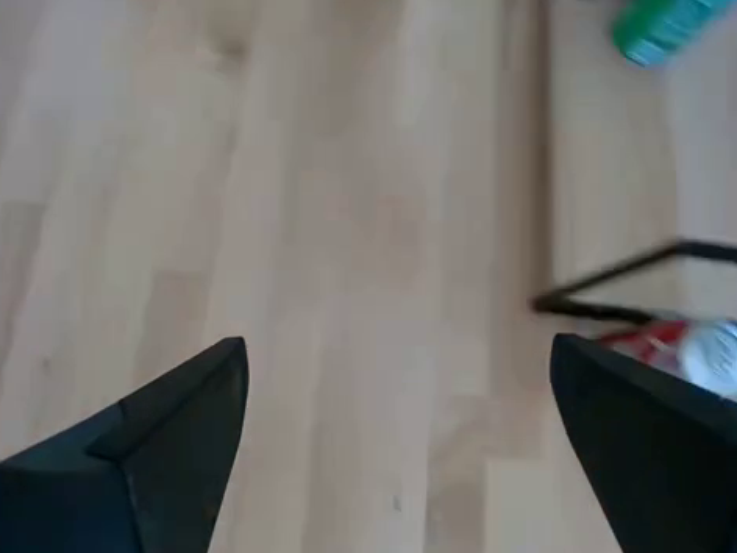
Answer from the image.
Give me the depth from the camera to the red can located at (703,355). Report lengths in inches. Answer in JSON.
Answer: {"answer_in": 13}
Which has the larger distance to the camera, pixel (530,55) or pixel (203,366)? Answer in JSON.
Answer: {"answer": "pixel (530,55)"}
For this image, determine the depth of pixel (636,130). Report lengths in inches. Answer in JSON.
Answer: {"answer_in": 18}
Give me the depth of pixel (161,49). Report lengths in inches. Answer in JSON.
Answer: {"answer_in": 18}
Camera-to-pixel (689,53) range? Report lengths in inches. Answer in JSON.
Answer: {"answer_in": 19}
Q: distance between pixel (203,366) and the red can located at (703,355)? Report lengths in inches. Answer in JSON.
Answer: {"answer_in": 13}
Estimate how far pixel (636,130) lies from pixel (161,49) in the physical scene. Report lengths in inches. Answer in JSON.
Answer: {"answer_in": 17}
